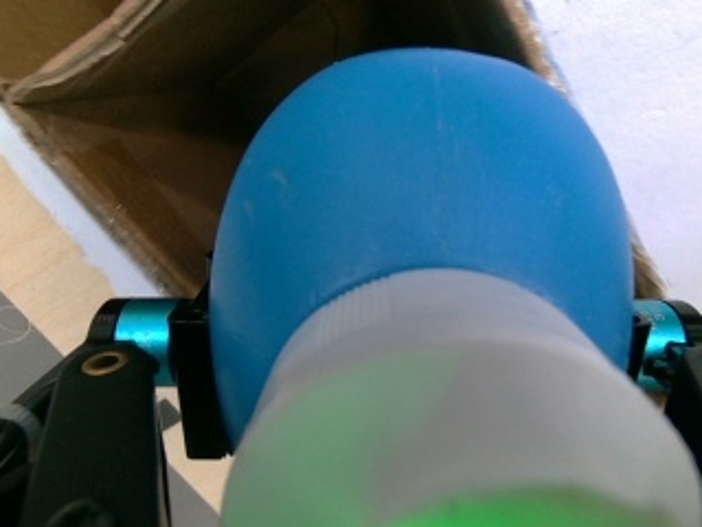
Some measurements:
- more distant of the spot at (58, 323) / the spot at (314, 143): spot at (58, 323)
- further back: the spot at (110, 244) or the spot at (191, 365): spot at (110, 244)
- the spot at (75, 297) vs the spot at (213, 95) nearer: spot at (213, 95)
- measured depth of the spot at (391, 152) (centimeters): 9
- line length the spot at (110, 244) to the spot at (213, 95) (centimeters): 12
